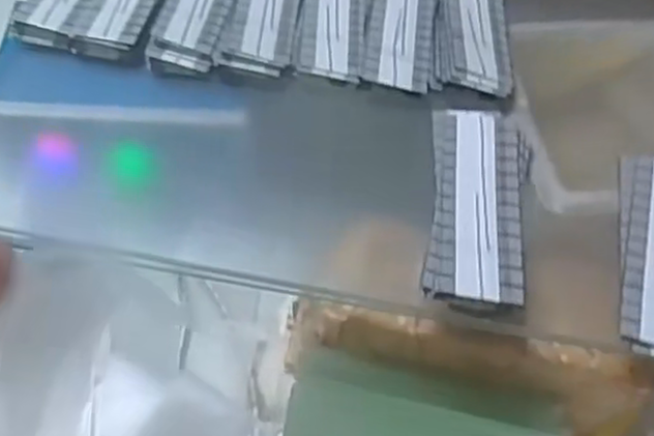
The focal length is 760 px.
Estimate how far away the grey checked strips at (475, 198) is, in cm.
40.2
